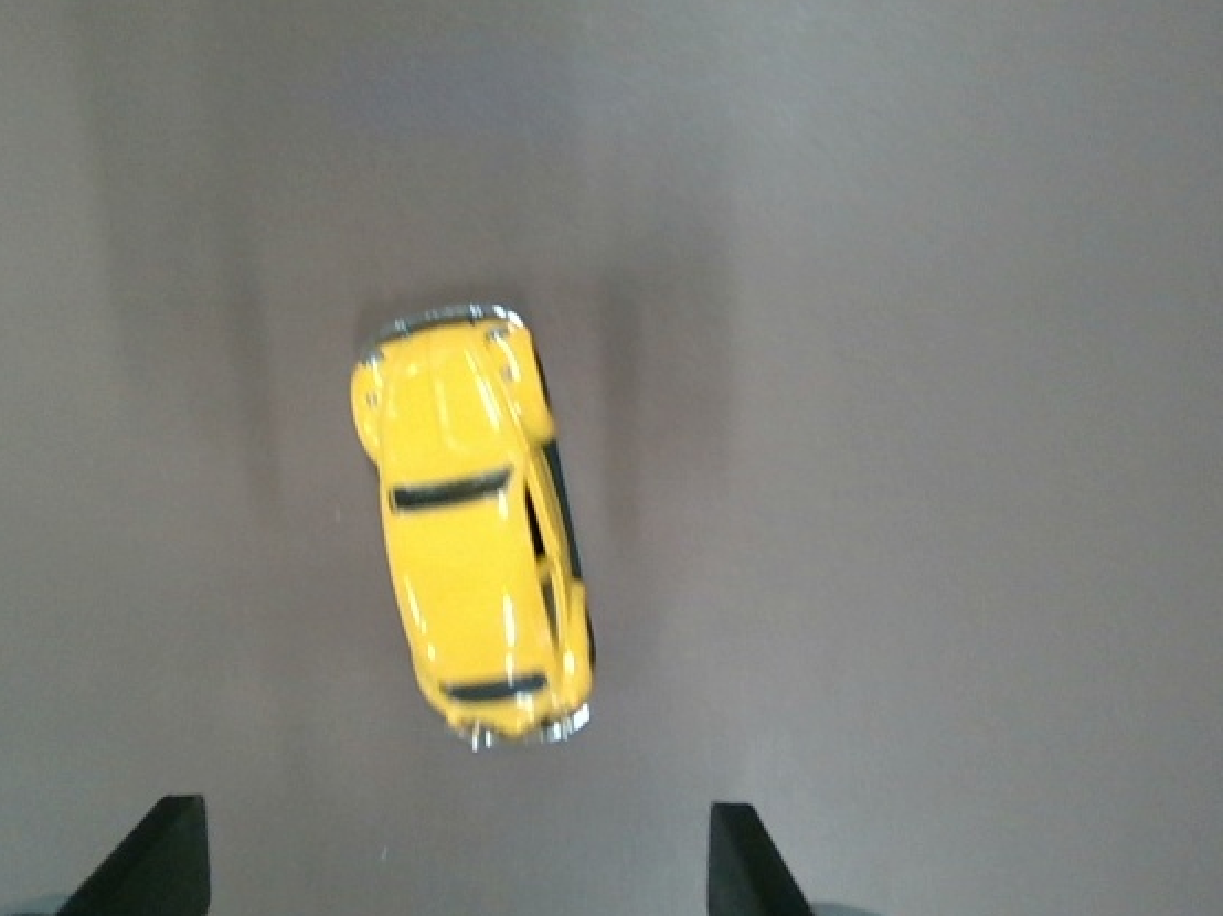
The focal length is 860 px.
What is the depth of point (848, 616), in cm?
22.1
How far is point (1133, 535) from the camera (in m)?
0.209
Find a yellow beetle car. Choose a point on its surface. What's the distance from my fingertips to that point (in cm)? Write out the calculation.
Where the fingertips would meet: pixel (465, 819), depth ≈ 16.4 cm
Yellow beetle car: pixel (455, 427), depth ≈ 19.3 cm
Forward = object depth − fingertip depth = 19.3 − 16.4 = 2.9 cm
Right of the fingertips ≈ -0.4 cm
Down from the fingertips ≈ -7.8 cm
Straight-line distance = √(forward² + right² + down²) = √(2.9² + (-0.4)² + (-7.8)²) = 8.3 cm
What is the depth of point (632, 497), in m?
0.221
